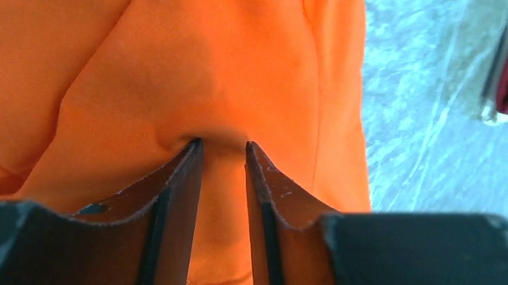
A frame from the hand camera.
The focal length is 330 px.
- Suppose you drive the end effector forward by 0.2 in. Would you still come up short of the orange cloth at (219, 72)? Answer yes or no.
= Yes
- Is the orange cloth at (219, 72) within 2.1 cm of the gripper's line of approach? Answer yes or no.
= No
